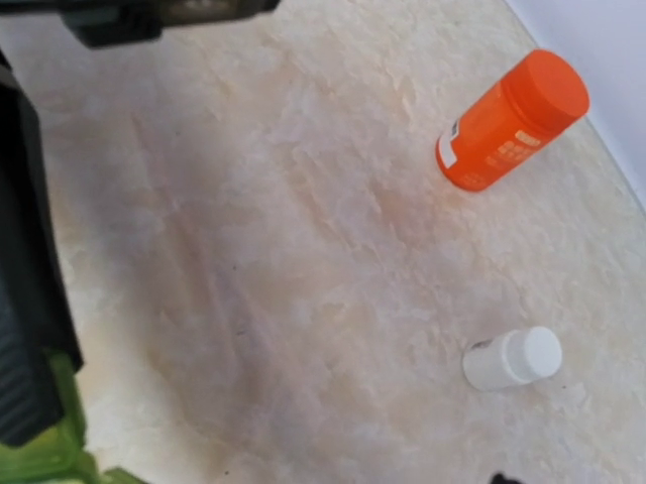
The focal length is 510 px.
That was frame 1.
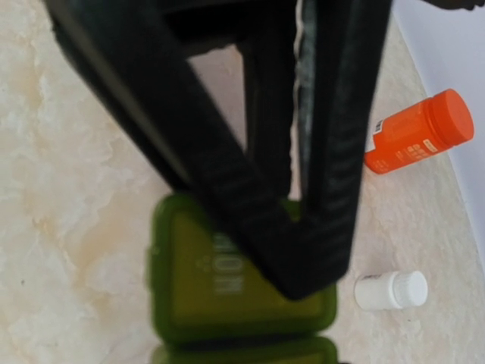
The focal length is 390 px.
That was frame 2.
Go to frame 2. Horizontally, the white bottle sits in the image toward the right.
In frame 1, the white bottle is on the right.
